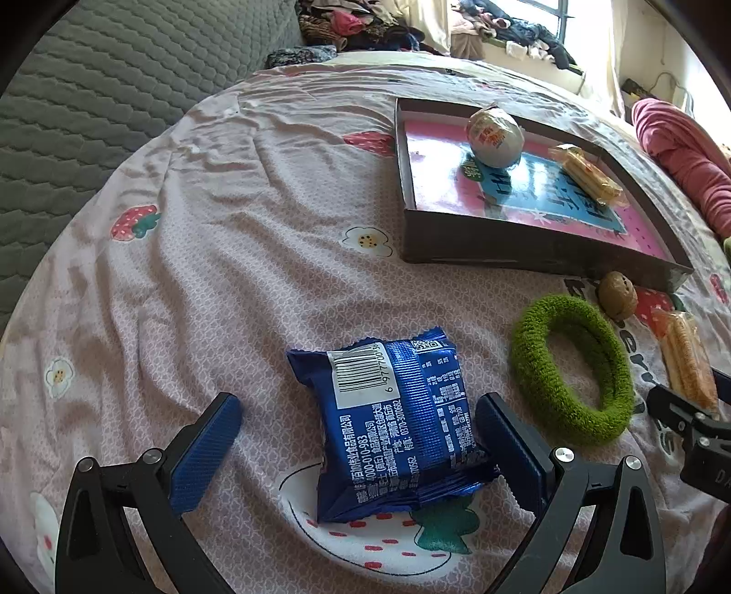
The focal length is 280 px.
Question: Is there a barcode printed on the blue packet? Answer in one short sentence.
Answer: Yes, there is a barcode on the blue packet.

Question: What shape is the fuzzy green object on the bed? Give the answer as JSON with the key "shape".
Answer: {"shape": "ring"}

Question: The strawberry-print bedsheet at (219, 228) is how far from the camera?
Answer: Approx. 0.183 m

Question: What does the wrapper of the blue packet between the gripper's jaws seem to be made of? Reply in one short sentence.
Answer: It seems to be made of thin plastic or foil film.

